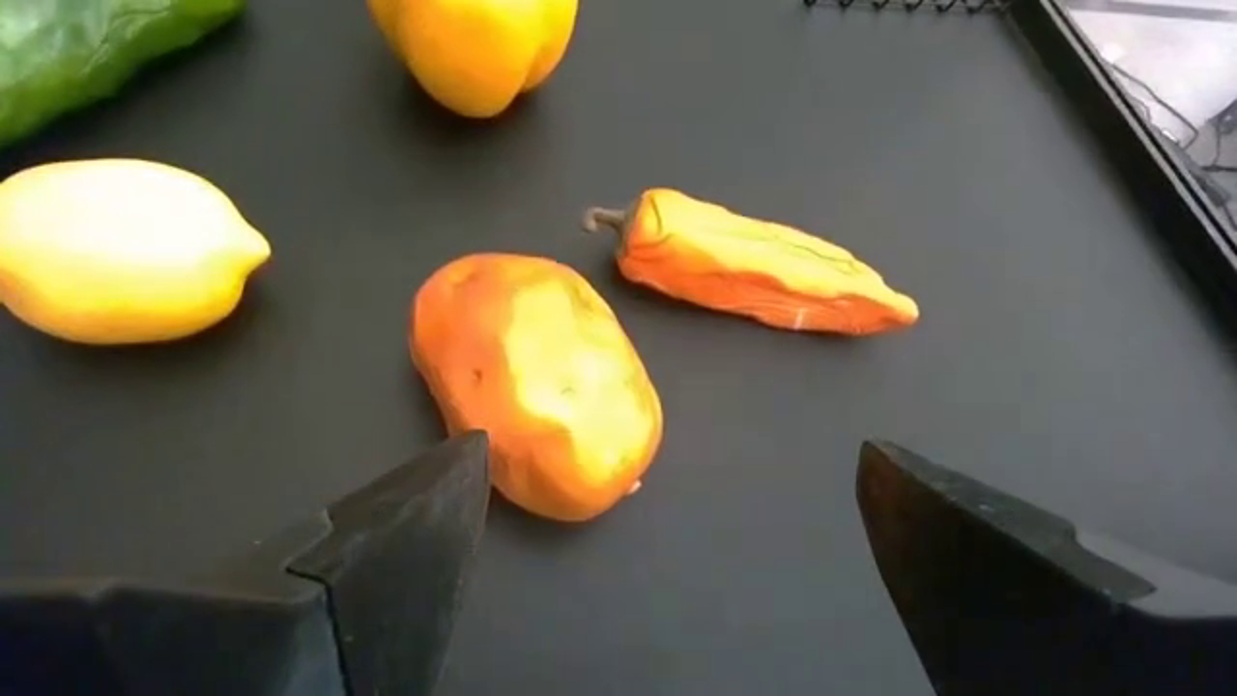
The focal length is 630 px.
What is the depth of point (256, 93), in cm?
25.5
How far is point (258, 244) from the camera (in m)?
0.197
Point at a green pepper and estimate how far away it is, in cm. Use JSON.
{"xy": [80, 45], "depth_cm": 21.3}
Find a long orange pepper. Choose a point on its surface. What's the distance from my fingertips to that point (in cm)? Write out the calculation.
Where the fingertips would meet: pixel (684, 457), depth ~ 10.9 cm
Long orange pepper: pixel (731, 261), depth ~ 23.6 cm
Ahead = object depth - fingertip depth = 23.6 - 10.9 = 12.7 cm
Right of the fingertips ~ 3.0 cm
Down from the fingertips ~ -5.2 cm
Distance = sqrt(ahead**2 + right**2 + down**2) = sqrt(12.7**2 + 3.0**2 + (-5.2)**2) = 14.0 cm
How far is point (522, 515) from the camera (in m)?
0.206
